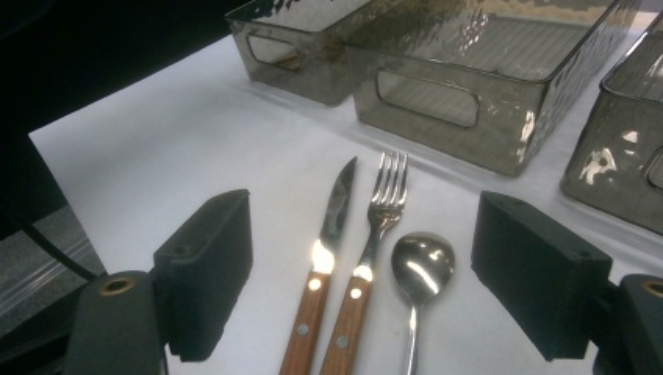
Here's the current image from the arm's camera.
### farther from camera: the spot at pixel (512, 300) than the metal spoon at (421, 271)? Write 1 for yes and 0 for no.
0

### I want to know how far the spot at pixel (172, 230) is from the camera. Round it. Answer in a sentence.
The distance from the camera to the spot at pixel (172, 230) is 27 centimetres.

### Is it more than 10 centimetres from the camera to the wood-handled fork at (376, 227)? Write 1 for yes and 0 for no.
1

